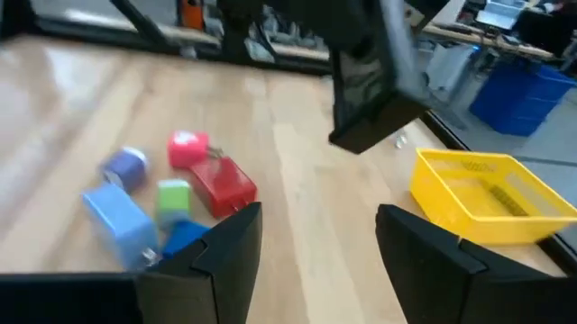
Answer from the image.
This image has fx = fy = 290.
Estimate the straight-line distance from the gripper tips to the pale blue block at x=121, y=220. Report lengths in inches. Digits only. 6.6
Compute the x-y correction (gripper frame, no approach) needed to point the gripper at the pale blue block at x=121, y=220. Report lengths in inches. left 5.2 / down 2.3
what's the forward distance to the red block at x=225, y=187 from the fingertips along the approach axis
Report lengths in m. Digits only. 0.160
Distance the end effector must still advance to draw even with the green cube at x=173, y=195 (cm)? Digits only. 13.5
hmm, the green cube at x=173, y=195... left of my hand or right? left
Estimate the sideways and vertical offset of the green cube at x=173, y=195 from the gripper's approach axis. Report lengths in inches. left 4.5 / down 2.4
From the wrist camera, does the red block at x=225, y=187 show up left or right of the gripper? left
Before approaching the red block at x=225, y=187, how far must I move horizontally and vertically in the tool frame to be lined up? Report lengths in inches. left 2.9 / down 2.6
